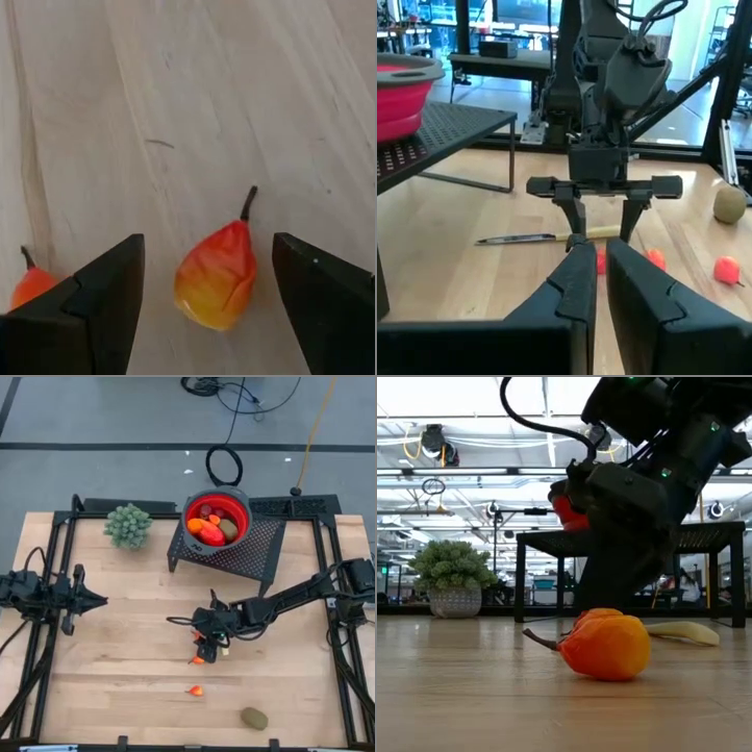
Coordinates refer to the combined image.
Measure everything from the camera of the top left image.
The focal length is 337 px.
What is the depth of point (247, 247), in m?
0.109
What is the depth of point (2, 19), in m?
0.176
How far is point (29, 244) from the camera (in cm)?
14.4
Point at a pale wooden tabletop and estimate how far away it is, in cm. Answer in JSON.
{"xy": [257, 104], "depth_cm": 13.6}
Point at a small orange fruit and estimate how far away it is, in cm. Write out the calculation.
Pixel: (215, 274)
Edges: (204, 237), (255, 277)
Size in the image = sqrt((255 - 204)^2 + (277 - 237)^2) = 65 px
Physical size ≈ 2.1 cm
Depth = focal length * physical size / size in the image = 337 * 2.1 / 65 = 10.9 cm
